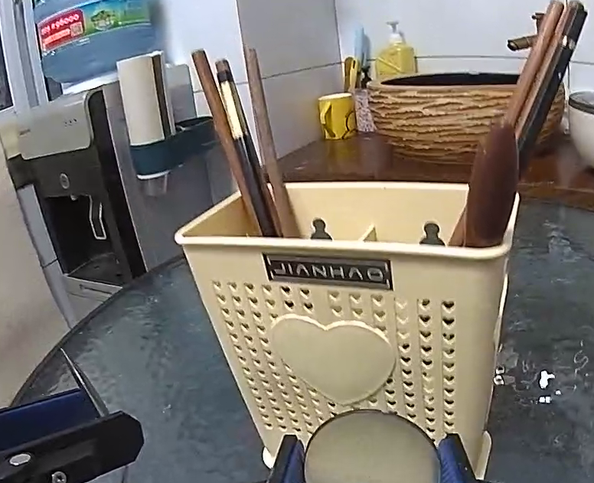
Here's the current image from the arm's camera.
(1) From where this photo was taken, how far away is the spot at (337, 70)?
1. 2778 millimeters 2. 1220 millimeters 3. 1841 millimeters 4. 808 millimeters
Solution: 2
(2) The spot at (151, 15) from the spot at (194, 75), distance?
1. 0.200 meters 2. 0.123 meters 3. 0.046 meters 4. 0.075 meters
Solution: 1
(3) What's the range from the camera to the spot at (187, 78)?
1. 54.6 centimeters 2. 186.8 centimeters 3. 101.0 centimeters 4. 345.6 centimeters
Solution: 3
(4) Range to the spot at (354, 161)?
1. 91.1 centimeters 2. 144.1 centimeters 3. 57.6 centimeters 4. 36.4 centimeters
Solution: 1
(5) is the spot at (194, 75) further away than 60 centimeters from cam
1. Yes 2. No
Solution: 1
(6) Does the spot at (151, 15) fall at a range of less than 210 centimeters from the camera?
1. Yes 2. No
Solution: 1
